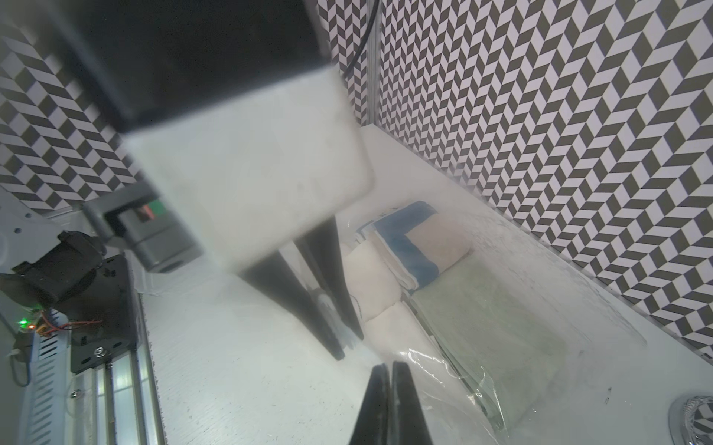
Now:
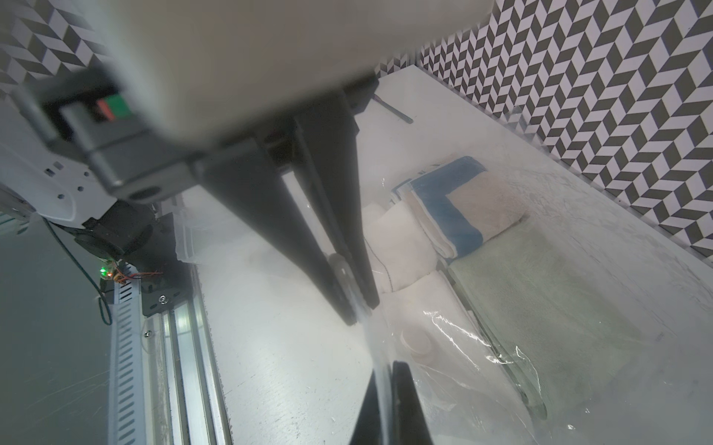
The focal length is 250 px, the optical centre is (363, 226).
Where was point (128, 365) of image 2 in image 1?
[44, 435]
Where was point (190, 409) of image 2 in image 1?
out of view
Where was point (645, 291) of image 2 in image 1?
[569, 315]
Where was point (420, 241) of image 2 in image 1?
[384, 277]
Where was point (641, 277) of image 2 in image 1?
[565, 304]
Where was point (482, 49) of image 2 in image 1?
[430, 117]
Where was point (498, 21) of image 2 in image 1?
[440, 98]
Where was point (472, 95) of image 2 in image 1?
[423, 152]
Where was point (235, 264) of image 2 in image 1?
[194, 305]
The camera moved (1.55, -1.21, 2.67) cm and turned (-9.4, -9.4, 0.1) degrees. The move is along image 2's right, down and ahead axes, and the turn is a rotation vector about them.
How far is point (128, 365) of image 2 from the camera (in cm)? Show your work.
In image 1: (44, 435)
Lens distortion: small, but non-square pixels can throw off triangulation
Depth ≈ 34.8 cm
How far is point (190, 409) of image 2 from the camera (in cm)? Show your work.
In image 1: out of view, so can't triangulate
Depth ≈ 31.6 cm
